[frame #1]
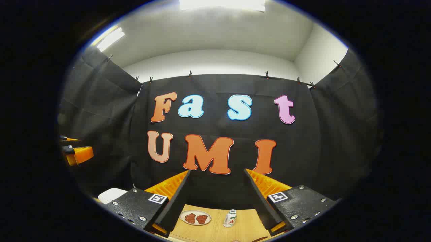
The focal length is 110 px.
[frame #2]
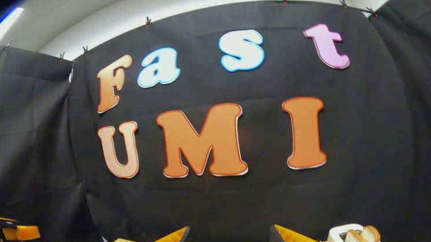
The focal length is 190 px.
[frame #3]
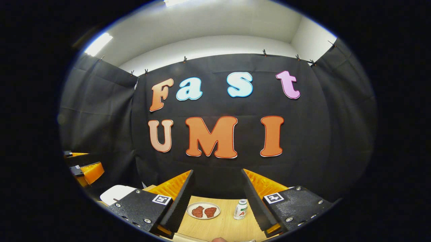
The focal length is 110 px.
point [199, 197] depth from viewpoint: 0.623 m
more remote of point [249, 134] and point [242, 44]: point [242, 44]
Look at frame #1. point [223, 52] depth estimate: 1.698 m
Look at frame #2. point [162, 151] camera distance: 0.735 m
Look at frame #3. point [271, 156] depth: 0.614 m
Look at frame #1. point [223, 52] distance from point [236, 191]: 2.407 m
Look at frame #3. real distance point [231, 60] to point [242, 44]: 0.924 m
